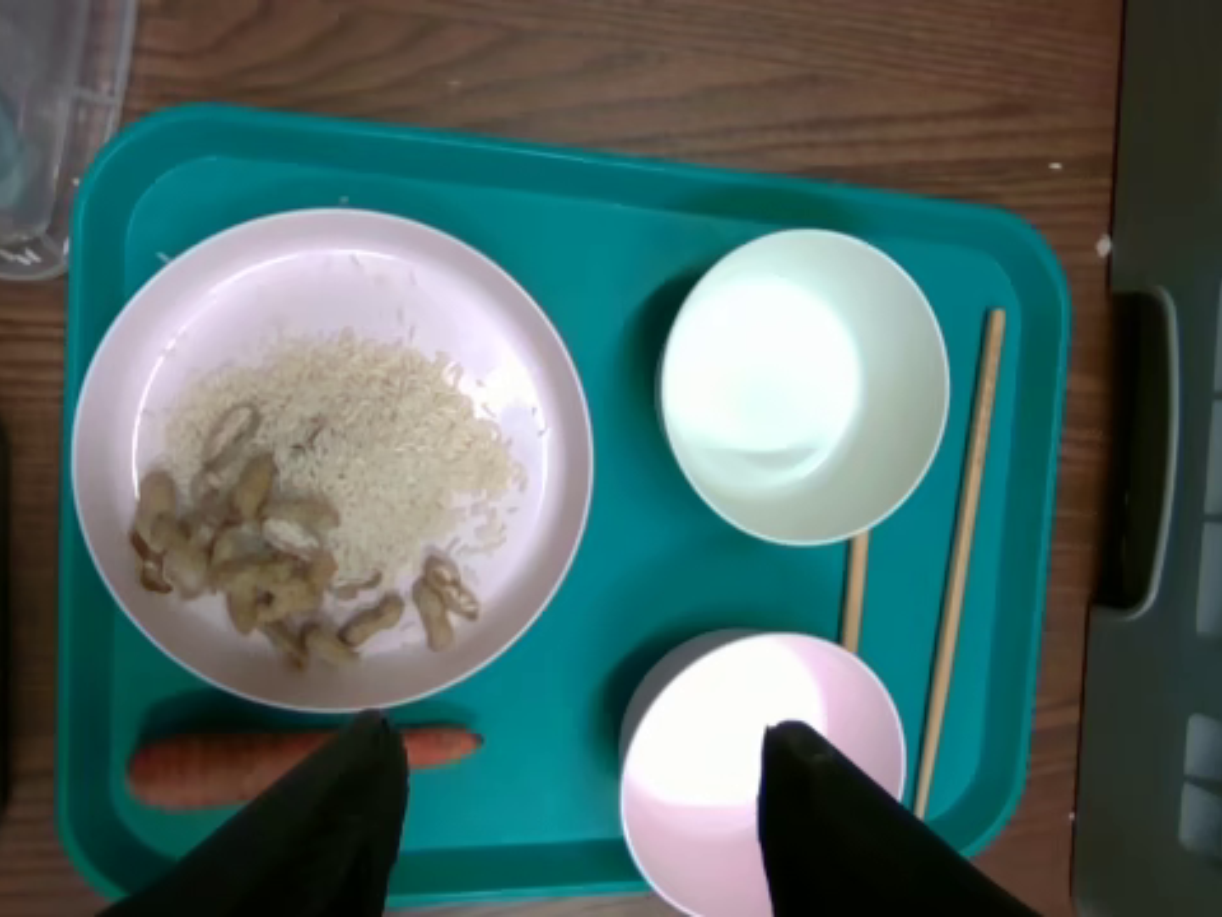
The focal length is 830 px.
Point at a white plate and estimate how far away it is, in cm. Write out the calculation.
Position in the image: (314, 271)
Opposite edges: (152, 280), (512, 640)
Size in pixels = sqrt((512 - 152)^2 + (640 - 280)^2) = 509 px
Real size ≈ 18.6 cm
Distance = focal length * real size / size in pixels = 830 * 18.6 / 509 = 30.3 cm
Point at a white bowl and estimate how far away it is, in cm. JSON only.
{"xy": [805, 373], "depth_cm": 36.0}
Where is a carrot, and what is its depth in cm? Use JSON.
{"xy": [207, 767], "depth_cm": 29.8}
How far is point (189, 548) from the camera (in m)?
0.299
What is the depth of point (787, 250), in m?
0.318
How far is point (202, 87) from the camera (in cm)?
30.4
